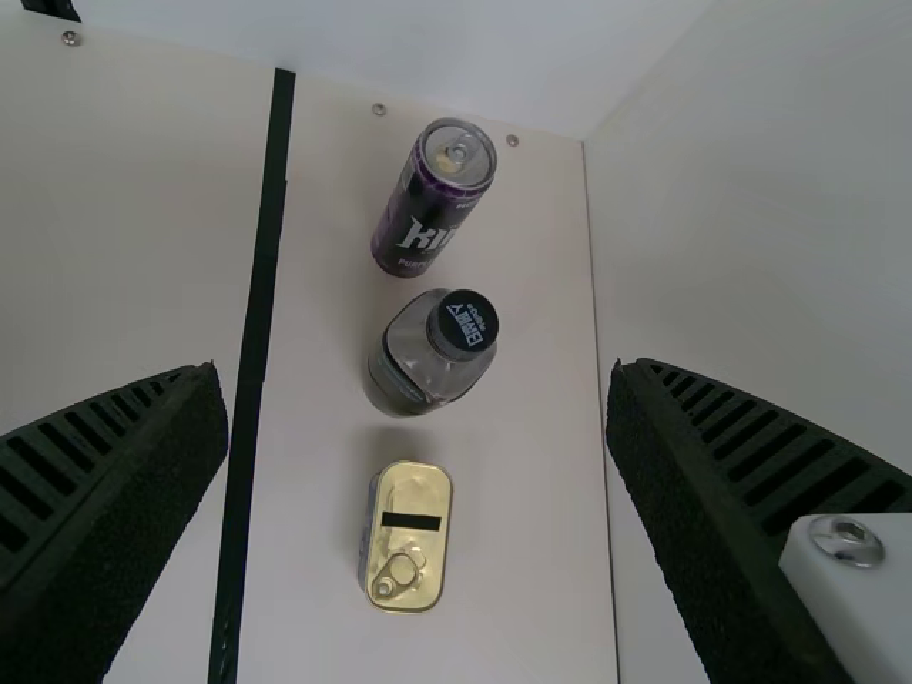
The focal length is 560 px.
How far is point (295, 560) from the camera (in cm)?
40.5
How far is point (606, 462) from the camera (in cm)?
51.3
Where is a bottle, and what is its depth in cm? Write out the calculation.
Location: (429, 365)
Opposite edges: (397, 315), (471, 388)
Span in the image = √((471 − 397)² + (388 − 315)²) = 104 px
Actual span ≈ 6.5 cm
Distance = focal length × actual span ÷ span in the image = 560 × 6.5 ÷ 104 = 35.0 cm
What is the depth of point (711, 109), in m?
0.434
